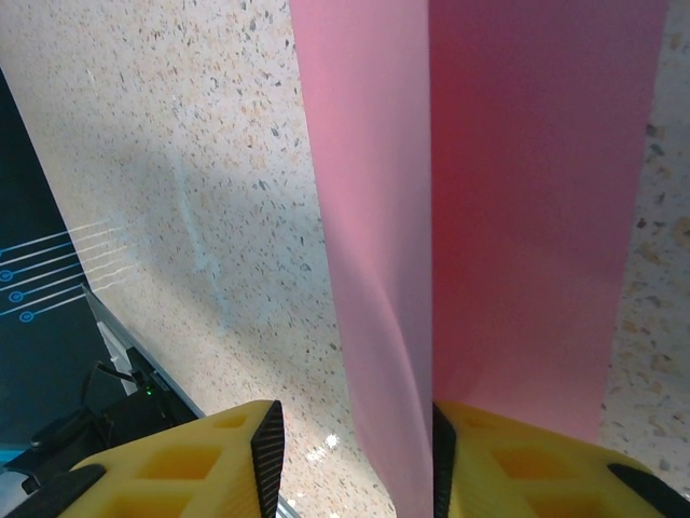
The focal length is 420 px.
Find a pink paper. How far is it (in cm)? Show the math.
Position in the image: (542, 83)
Endpoints: (433, 219), (630, 219)
Size in the image = 630 - 433 = 197 px
Physical size ≈ 4.2 cm
Depth = focal length * physical size / size in the image = 420 * 4.2 / 197 = 9.0 cm
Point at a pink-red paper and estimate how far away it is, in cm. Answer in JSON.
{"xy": [519, 155], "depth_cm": 9.1}
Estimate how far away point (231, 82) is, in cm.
16.3
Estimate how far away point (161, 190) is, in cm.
26.3
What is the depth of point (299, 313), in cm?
19.3
